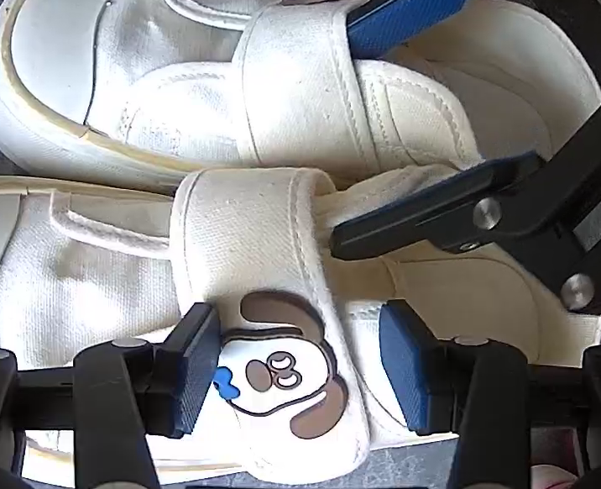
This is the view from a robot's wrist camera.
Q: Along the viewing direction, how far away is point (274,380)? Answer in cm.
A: Estimated at 16.0 centimeters.
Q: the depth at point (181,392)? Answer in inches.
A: Its depth is about 4.1 inches.
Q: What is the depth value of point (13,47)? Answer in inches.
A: The camera is 7.5 inches from point (13,47).
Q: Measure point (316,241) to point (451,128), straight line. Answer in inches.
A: Approximately 2.1 inches.
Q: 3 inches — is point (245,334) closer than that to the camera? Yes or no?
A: no
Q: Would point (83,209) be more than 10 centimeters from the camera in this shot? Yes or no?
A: yes
